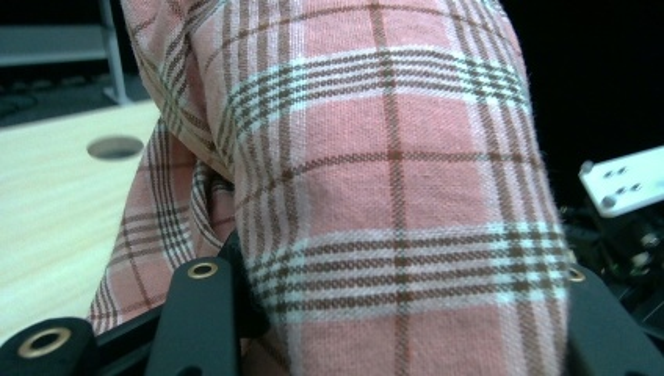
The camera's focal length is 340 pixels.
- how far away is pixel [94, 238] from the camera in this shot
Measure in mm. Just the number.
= 247
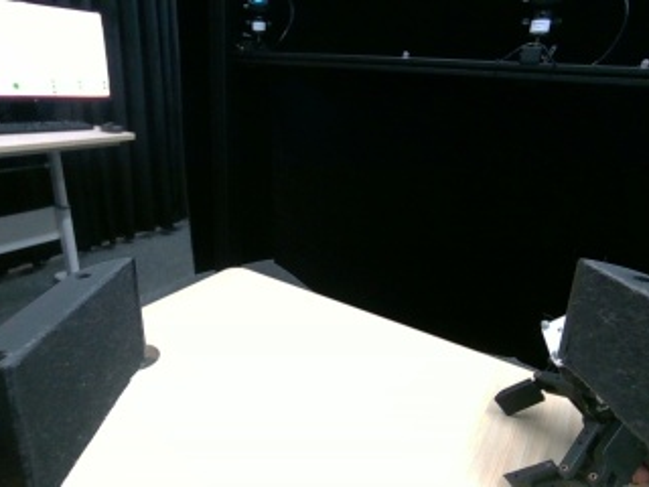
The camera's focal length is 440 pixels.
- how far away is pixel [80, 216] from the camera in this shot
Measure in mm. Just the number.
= 2286
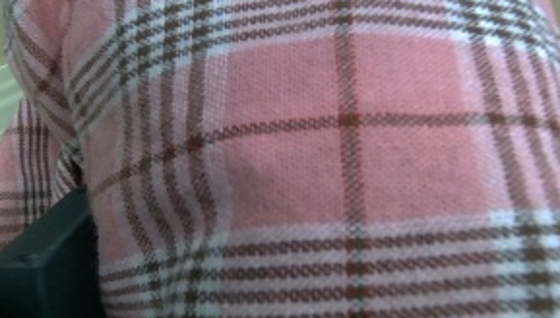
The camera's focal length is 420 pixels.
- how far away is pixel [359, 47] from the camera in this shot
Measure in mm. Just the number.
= 45
